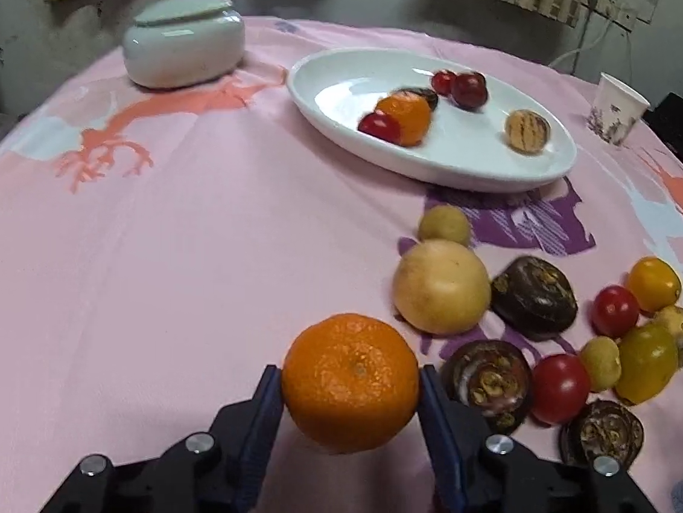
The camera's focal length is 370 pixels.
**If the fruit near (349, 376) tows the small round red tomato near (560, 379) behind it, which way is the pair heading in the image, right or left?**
left

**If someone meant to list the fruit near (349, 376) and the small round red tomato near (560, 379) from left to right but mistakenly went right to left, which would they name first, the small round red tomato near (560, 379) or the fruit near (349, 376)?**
the small round red tomato

